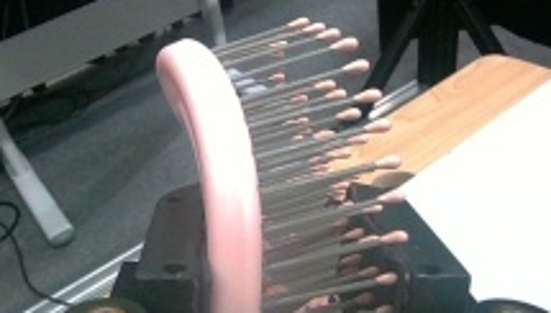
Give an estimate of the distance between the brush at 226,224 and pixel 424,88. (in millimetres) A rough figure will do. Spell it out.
one thousand six hundred ninety-one millimetres
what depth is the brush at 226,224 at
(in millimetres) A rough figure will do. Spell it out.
seventy-six millimetres
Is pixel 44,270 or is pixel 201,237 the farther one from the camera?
pixel 44,270
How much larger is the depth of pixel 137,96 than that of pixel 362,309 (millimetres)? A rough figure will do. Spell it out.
one thousand eight hundred eighty-two millimetres
